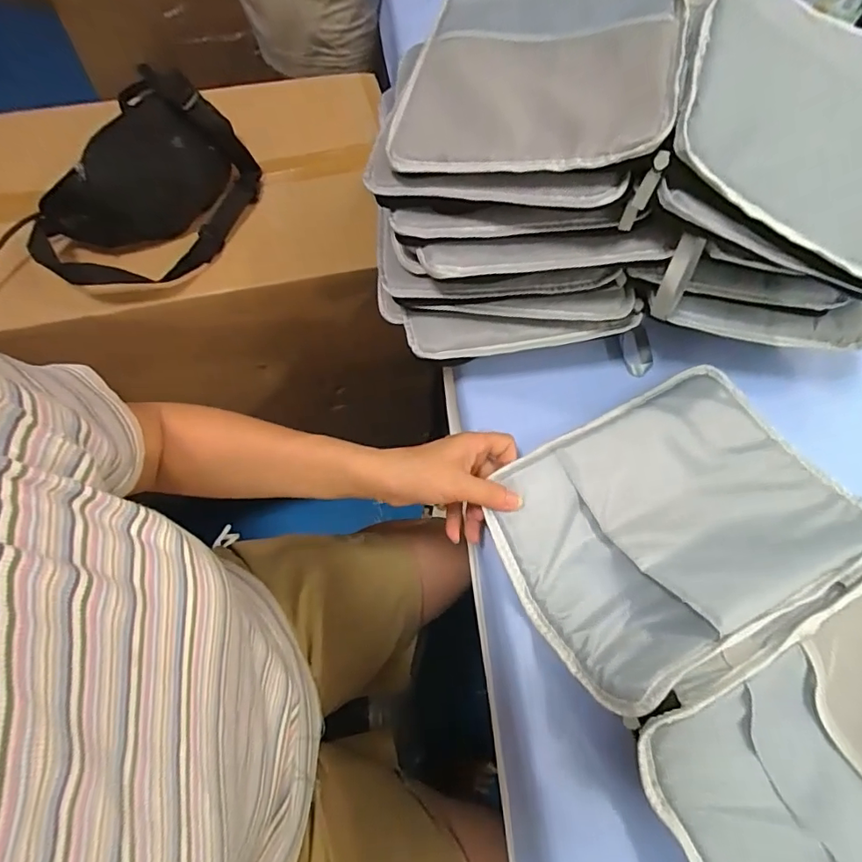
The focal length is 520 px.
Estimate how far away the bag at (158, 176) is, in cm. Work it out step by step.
Endpoints: (207, 100), (69, 283)
Actual span ≈ 26.8 cm
Apparent span = √((207 - 69)² + (283 - 100)²) = 229 px
Depth = focal length × actual span / apparent span = 520 × 26.8 / 229 = 60.9 cm
